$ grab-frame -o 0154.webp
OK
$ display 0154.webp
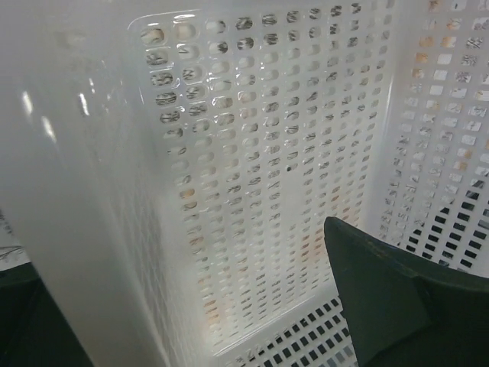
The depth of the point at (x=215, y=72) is 16.2 cm.
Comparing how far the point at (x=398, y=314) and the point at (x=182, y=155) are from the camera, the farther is the point at (x=182, y=155).
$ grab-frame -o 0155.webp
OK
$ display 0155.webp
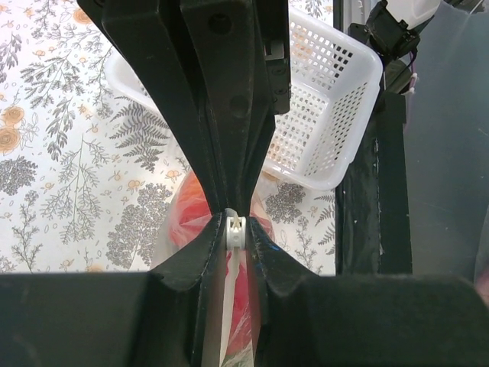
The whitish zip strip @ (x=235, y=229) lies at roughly 13.9 cm from the camera.
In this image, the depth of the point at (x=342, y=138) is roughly 43.2 cm.
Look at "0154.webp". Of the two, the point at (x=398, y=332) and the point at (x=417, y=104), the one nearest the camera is the point at (x=398, y=332).
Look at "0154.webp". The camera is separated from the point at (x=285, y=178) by 22.5 cm.
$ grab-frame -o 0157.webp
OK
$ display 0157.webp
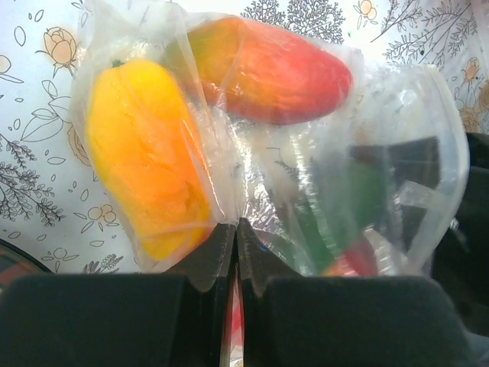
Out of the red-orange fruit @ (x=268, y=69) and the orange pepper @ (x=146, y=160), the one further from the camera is the red-orange fruit.
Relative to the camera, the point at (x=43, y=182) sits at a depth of 18.8 cm.
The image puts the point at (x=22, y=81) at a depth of 16.9 cm.
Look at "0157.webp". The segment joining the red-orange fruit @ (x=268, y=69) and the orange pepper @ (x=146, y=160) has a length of 8.9 cm.
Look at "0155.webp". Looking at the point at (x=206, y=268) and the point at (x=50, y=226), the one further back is the point at (x=50, y=226).
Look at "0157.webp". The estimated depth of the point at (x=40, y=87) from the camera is 17.3 cm.
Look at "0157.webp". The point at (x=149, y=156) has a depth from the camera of 14.9 cm.
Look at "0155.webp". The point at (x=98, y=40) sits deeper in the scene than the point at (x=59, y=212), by 9.5 cm.
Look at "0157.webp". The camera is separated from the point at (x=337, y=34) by 22.3 cm.
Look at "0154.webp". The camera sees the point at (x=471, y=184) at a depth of 22.8 cm.
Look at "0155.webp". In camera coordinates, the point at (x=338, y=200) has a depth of 50.0 cm.
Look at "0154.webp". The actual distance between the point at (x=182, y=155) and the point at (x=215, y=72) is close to 5.0 cm.
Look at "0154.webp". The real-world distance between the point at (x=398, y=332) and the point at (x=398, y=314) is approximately 0.5 cm.
